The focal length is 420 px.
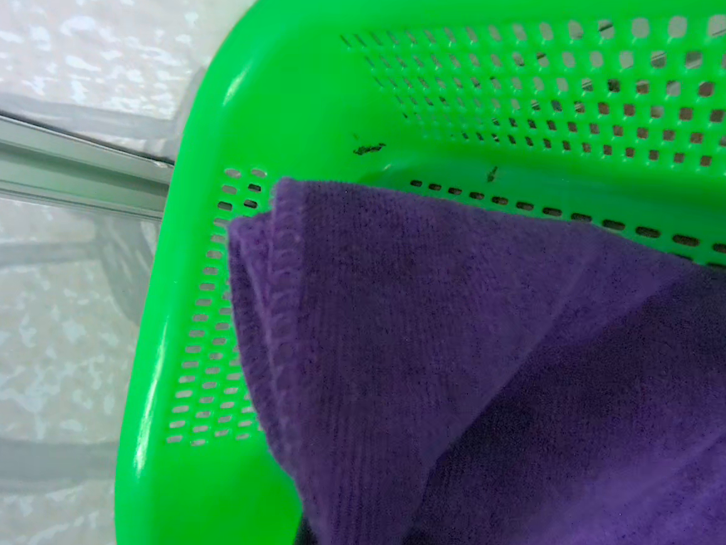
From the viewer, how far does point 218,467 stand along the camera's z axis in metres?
0.222

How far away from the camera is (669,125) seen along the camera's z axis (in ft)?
0.423

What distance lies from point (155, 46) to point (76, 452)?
0.213 meters

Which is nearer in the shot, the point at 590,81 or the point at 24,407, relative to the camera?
the point at 590,81

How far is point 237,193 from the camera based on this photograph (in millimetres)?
196

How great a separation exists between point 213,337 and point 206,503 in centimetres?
8.0

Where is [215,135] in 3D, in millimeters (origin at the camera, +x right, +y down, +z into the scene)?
(-64, -55, 181)

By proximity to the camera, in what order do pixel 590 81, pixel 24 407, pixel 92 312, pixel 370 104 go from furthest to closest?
pixel 92 312 > pixel 24 407 > pixel 370 104 > pixel 590 81

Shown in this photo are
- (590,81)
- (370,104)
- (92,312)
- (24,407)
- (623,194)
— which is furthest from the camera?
(92,312)

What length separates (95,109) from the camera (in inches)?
8.55

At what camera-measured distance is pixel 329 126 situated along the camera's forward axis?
20.1 centimetres

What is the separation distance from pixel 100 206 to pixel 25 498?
0.154 meters

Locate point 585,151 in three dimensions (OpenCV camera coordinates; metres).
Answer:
(0.082, -0.042, 0.156)

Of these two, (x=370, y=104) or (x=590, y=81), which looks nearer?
(x=590, y=81)

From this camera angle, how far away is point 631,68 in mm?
116

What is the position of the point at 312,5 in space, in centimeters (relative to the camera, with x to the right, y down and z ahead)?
(-1.8, -8.7, 14.7)

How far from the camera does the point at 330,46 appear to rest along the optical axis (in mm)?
159

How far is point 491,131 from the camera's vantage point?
0.171 metres

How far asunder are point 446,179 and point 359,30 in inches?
3.15

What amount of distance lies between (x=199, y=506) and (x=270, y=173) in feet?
0.518

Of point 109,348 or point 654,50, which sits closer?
point 654,50

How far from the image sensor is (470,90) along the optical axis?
0.501 ft

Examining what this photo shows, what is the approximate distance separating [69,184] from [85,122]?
0.034 meters
